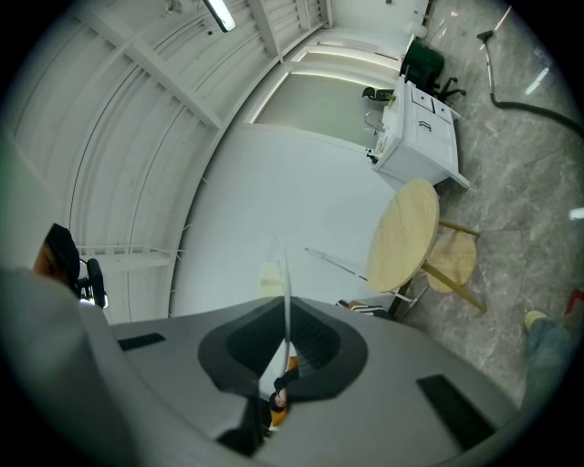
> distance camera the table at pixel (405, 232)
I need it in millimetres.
I'd estimate 475 millimetres.
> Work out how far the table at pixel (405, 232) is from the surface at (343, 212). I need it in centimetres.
roughly 75.0 centimetres
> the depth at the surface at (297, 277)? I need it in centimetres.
127.4 centimetres.
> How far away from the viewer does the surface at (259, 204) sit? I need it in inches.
Roughly 54.8 inches.
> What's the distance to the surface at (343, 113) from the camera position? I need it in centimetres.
Looks like 134.3 centimetres.
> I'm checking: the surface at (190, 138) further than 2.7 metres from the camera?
No.
